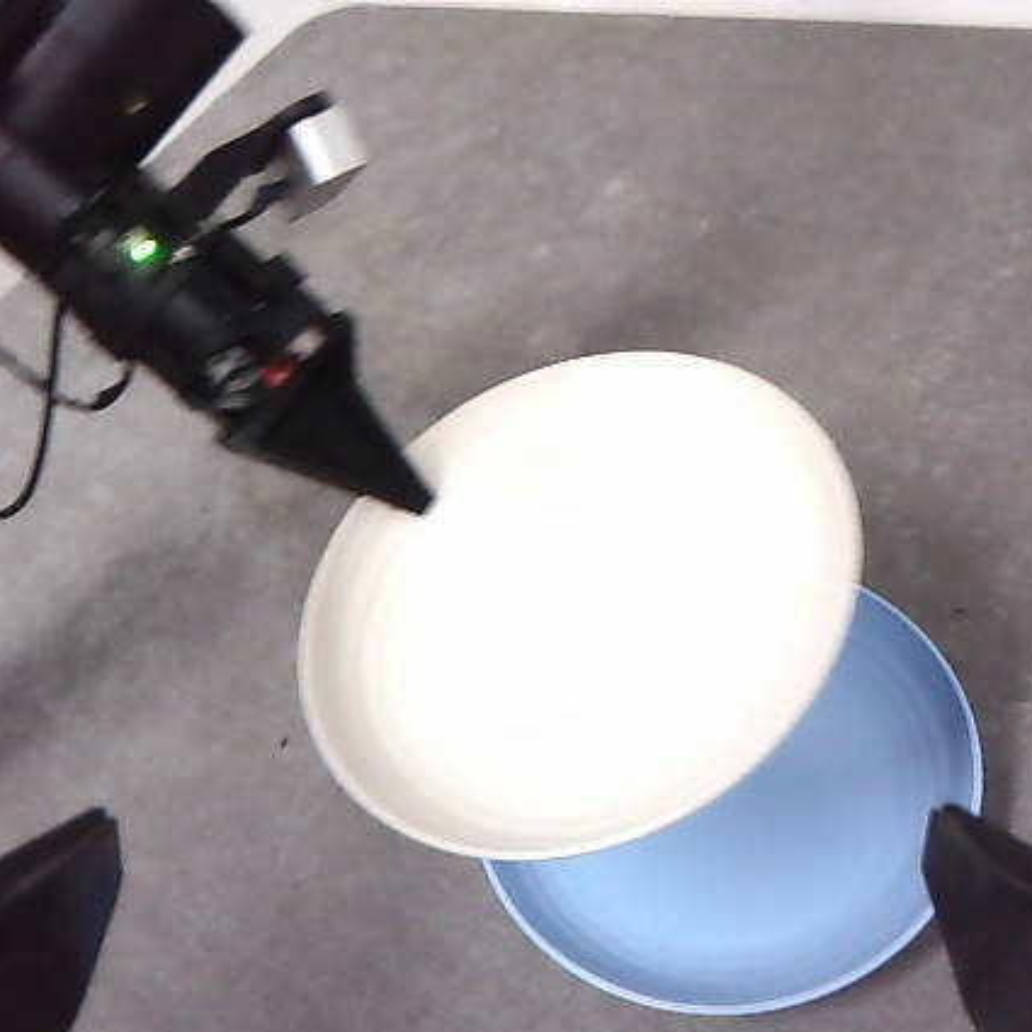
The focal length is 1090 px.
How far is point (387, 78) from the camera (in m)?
0.879
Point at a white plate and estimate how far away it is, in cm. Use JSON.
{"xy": [576, 598], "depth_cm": 39.0}
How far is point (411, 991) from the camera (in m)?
0.436
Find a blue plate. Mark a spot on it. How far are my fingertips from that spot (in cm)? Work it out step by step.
Where the fingertips would meet: pixel (530, 841), depth ~ 12.3 cm
Blue plate: pixel (817, 902), depth ~ 41.1 cm
Ahead = object depth - fingertip depth = 41.1 - 12.3 = 28.8 cm
Right of the fingertips ~ 10.9 cm
Down from the fingertips ~ 9.1 cm
Straight-line distance = sqrt(ahead**2 + right**2 + down**2) = sqrt(28.8**2 + 10.9**2 + 9.1**2) = 32.1 cm
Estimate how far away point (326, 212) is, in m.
0.788
